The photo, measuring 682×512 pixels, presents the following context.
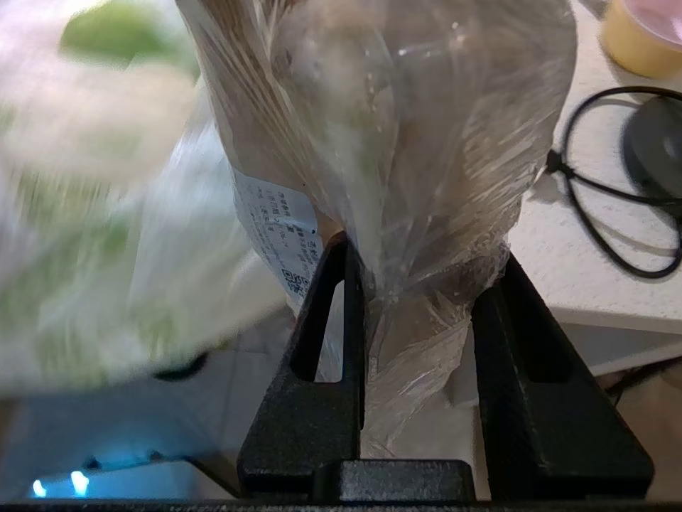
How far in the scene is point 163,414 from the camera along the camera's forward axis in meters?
1.047

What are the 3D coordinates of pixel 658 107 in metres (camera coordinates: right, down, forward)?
(0.290, -0.136, 0.393)

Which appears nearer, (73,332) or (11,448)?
(73,332)

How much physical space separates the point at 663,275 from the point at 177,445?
99.2cm

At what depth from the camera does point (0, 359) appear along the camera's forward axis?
0.237 metres

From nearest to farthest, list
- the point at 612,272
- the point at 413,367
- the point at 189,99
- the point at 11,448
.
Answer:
the point at 413,367 < the point at 189,99 < the point at 612,272 < the point at 11,448

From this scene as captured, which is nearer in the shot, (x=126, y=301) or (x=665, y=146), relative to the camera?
(x=126, y=301)

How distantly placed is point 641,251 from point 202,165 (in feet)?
1.129

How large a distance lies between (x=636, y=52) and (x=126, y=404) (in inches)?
44.30

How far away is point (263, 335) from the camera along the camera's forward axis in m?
1.114

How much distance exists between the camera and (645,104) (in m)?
0.397

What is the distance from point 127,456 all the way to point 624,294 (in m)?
1.037

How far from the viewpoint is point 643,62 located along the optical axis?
16.30 inches

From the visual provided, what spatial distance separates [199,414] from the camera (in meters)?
1.045

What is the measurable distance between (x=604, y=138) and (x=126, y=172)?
39.0 cm

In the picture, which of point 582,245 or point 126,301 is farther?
point 582,245

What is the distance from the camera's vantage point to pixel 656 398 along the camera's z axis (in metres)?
1.094

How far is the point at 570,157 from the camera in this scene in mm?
388

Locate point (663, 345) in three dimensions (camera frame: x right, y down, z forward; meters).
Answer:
(0.318, 0.088, 0.425)

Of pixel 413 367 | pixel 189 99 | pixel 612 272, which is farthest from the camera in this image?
pixel 612 272

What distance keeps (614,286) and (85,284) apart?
0.360m

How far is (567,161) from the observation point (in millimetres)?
379

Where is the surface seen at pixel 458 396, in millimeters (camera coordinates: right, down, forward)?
(264, 315, 1012)
